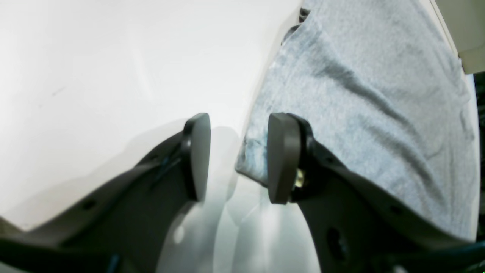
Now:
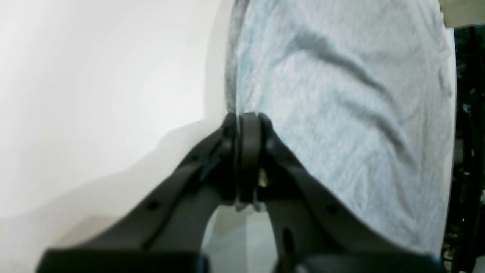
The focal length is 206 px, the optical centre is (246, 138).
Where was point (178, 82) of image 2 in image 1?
[238, 111]
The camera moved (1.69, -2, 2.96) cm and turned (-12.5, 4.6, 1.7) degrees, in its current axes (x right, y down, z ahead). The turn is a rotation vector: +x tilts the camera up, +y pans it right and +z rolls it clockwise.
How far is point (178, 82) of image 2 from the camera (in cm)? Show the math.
In image 1: (238, 111)
Lens distortion: small
With the camera's turn undone = (238, 111) rotated by (12.5, -4.6, -1.7) degrees = (219, 63)
Shift in x = 219 - 178 = 41 px
Pixels from centre = 219 - 246 = -27 px
Depth = (focal length * move right - pixels from centre * move ahead) / shift = (206 * 1.69 - (-27) * 2.96) / 41 = (348.14 - (-79.92)) / 41 = 428.06 / 41 = 10.4 cm
